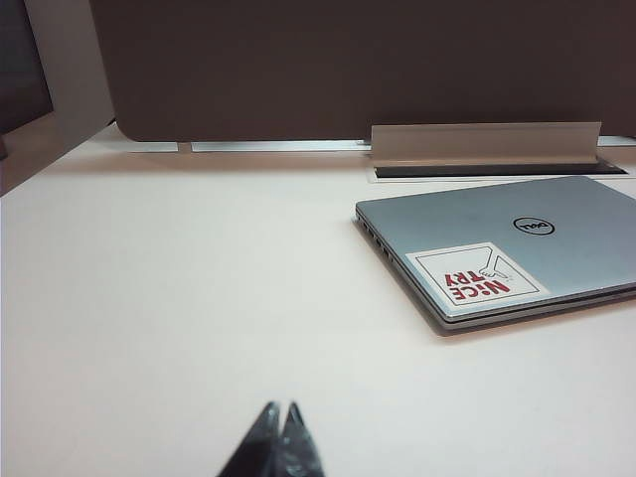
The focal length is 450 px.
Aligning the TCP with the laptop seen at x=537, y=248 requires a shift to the right.
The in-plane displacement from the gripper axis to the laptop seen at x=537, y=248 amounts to 0.215 m right and 0.146 m down.
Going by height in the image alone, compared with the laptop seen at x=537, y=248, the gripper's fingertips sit lower.
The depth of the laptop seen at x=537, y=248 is 0.449 m.
